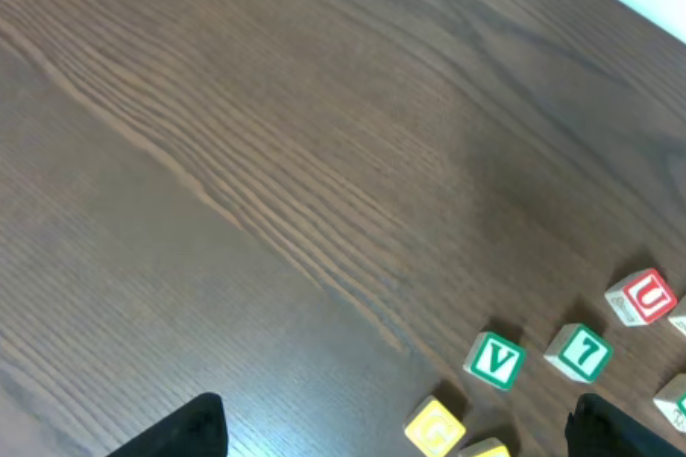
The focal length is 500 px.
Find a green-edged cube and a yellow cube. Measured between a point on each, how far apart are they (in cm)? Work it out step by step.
Green-edged cube: pixel (497, 357), depth ≈ 33.5 cm
Yellow cube: pixel (436, 430), depth ≈ 32.5 cm
Offset in the image plane ≈ 6.2 cm
Depth offset = 33.5 - 32.5 = 1.0 cm
Straight-line distance = √(offset in the image plane² + depth offset²) = √(6.2² + 1.0²) = 6.3 cm
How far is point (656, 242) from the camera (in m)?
0.384
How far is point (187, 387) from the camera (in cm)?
35.6
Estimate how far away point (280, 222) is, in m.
0.381
